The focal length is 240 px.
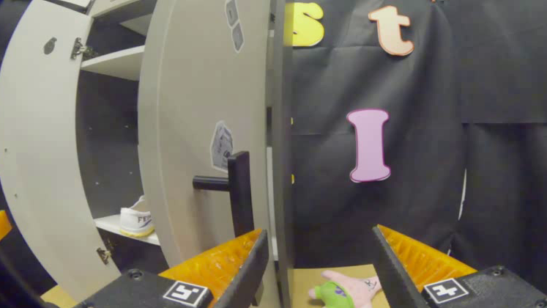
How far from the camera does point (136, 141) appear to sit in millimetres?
704

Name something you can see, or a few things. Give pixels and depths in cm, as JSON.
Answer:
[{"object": "plush toy", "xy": [349, 298], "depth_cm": 55.3}]

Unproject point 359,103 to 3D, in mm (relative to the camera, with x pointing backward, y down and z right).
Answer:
(-853, -226, 335)

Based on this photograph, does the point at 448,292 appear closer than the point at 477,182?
Yes

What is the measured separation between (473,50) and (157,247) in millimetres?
1469

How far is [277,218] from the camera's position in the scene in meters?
0.38

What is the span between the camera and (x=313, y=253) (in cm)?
96.8

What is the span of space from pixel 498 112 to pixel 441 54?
39.0 centimetres

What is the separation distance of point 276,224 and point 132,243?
559mm

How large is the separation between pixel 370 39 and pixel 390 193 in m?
0.75

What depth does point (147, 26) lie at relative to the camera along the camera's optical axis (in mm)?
542

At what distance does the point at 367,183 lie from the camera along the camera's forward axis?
0.89 m

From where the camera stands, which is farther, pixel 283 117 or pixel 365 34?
pixel 365 34

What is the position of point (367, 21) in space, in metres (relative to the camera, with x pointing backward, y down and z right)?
(-0.793, -0.642, 0.383)

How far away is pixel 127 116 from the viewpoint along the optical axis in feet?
2.12

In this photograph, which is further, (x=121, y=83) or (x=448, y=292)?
(x=121, y=83)

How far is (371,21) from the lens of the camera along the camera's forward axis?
0.79 meters

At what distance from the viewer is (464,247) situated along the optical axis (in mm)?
758
